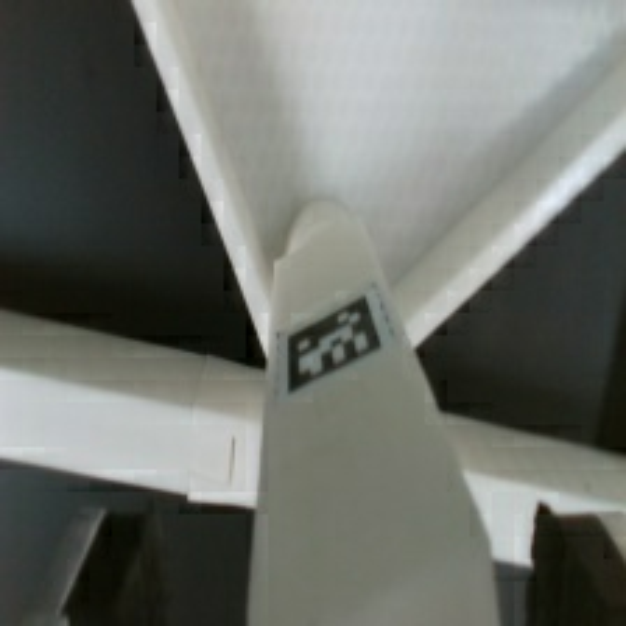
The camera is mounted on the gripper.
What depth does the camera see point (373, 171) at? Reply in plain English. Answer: From where the picture was taken, point (373, 171) is about 0.181 m away.
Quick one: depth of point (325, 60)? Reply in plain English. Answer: The depth of point (325, 60) is 0.172 m.
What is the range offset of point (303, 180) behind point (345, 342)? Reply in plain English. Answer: Compared with point (345, 342), point (303, 180) is farther from the lens by 0.081 m.
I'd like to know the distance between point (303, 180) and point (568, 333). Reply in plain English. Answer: Between point (303, 180) and point (568, 333), the distance is 0.126 m.
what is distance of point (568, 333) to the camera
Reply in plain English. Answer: The distance from the camera to point (568, 333) is 0.200 m.
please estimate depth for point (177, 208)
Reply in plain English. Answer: The image puts point (177, 208) at a depth of 0.180 m.
